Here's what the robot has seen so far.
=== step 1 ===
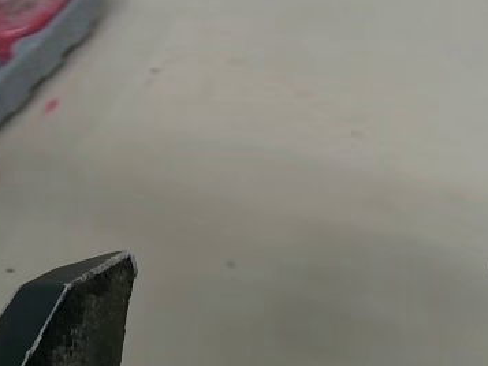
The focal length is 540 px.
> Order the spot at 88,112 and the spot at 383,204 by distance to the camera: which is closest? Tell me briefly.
I'd say the spot at 383,204.
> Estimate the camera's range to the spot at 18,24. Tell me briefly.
Looks like 269 millimetres.
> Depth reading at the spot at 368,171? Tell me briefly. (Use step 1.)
It's roughly 197 millimetres from the lens.
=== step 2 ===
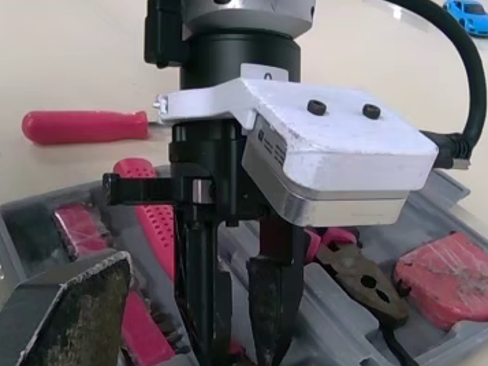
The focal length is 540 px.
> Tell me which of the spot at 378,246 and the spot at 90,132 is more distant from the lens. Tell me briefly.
The spot at 90,132 is further.
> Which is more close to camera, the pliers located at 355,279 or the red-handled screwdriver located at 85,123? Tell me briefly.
Pretty sure it's the pliers.
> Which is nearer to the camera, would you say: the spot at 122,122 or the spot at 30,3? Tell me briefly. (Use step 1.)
The spot at 122,122 is closer.
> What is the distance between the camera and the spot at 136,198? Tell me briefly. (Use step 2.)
Its depth is about 207 millimetres.
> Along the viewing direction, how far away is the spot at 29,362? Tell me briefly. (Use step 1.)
The spot at 29,362 sits about 59 millimetres away.
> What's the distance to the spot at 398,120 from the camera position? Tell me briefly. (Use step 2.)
Roughly 160 millimetres.
